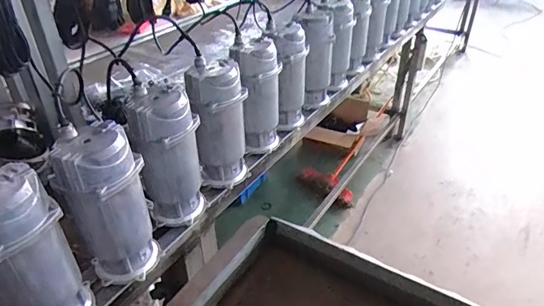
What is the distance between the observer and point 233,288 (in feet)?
3.007

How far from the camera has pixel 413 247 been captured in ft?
6.414

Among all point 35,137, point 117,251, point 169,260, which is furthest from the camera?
point 35,137

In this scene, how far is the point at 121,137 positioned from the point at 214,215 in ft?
1.233

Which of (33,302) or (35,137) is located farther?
(35,137)

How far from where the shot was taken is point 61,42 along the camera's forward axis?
1.070 m

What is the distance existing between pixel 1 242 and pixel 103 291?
0.283 metres

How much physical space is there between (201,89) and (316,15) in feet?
1.842

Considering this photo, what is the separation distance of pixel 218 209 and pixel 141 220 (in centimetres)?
28.4

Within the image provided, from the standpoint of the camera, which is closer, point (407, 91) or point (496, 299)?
point (496, 299)

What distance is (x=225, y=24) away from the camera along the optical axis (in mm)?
1940

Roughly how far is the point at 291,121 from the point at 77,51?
628 mm

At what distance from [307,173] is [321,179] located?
9.1 centimetres

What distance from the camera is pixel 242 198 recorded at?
2187 mm

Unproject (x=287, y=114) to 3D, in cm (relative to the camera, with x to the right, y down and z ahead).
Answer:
(4.5, -11.5, 123.5)

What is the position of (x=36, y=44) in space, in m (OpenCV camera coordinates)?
(-0.528, -0.243, 0.919)

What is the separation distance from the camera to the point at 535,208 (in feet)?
7.157

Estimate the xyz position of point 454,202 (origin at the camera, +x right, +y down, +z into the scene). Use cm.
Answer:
(96.5, 26.4, 217.2)

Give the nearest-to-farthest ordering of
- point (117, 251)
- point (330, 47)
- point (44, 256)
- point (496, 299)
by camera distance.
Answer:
1. point (44, 256)
2. point (117, 251)
3. point (330, 47)
4. point (496, 299)

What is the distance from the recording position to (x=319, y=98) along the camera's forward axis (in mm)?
1362

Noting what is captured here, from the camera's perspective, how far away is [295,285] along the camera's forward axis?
93.5 centimetres

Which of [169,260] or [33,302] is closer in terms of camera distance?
[33,302]

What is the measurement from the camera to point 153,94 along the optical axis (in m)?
0.809
